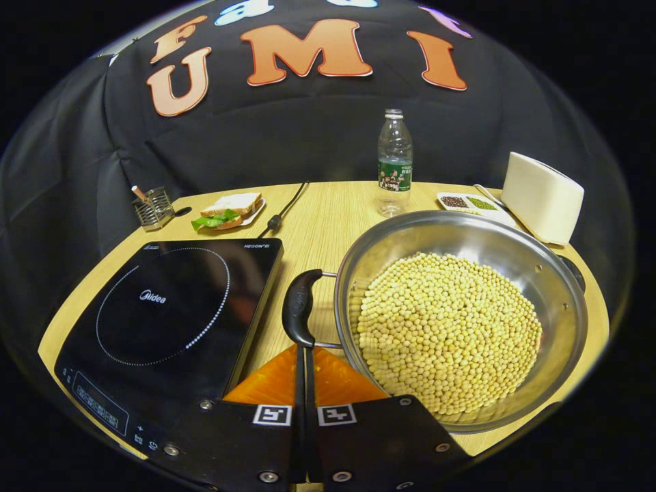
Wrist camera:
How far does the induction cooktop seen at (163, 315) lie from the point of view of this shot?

About 15.6 cm

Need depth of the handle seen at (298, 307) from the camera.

About 14.7 cm

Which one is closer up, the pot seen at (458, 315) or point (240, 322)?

Point (240, 322)

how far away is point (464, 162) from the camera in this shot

About 57.0 cm

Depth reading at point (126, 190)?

About 59.9 cm

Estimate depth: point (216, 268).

About 21.6 cm

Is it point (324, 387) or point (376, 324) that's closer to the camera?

Point (324, 387)

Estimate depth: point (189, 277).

About 20.3 cm

